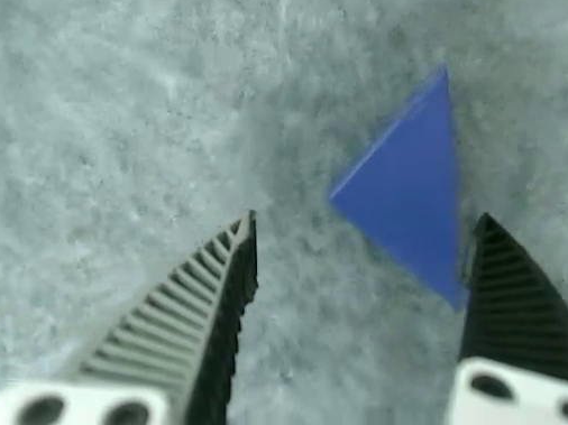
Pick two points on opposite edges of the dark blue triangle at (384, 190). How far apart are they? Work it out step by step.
Real size ≈ 3.3 cm
Edges: (331, 194), (457, 186)
Size in the image = sqrt((457 - 331)^2 + (194 - 186)^2) = 126 px
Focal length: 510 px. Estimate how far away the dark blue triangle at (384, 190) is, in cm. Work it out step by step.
Distance from the camera = focal length * real size / size in the image = 510 * 3.3 / 126 = 13.4 cm
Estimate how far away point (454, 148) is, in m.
0.132
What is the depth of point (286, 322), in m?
0.146
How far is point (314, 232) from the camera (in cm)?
14.4
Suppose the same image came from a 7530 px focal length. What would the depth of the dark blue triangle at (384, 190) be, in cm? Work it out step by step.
Distance from the camera = focal length * real size / size in the image = 7530 * 3.3 / 126 = 197.2 cm
